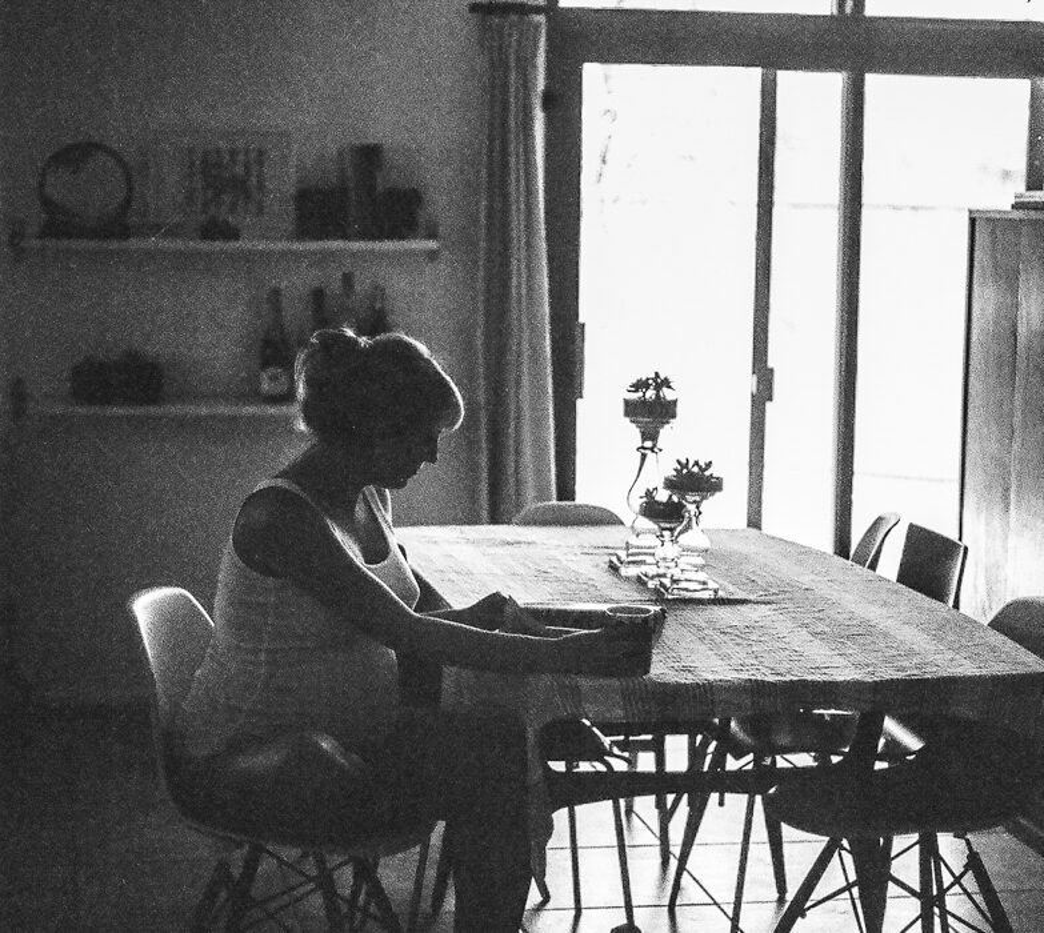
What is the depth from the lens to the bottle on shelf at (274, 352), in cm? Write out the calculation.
Edge pixels: (276, 287), (275, 403)
Physical size across the line of sight: about 36.7 cm
Size in pixels = sqrt((276 - 275)^2 + (403 - 287)^2) = 116 px
Focal length: about 1560 px
Distance from the camera = focal length * physical size / size in pixels = 1560 * 36.7 / 116 = 493.6 cm
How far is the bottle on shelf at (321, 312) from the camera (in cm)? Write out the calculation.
Edge pixels: (316, 287), (321, 330)
Physical size across the line of sight: about 13.8 cm
Size in pixels = sqrt((321 - 316)^2 + (330 - 287)^2) = 43 px
Distance from the camera = focal length * physical size / size in pixels = 1560 * 13.8 / 43 = 500.7 cm
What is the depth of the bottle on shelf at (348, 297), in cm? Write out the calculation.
Edge pixels: (345, 271), (348, 329)
Physical size across the line of sight: about 18.6 cm
Size in pixels = sqrt((348 - 345)^2 + (329 - 271)^2) = 58 px
Distance from the camera = focal length * physical size / size in pixels = 1560 * 18.6 / 58 = 500.3 cm
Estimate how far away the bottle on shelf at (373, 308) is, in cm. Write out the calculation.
Edge pixels: (374, 285), (381, 334)
Physical size across the line of sight: about 15.8 cm
Size in pixels = sqrt((381 - 374)^2 + (334 - 285)^2) = 49 px
Distance from the camera = focal length * physical size / size in pixels = 1560 * 15.8 / 49 = 503.0 cm
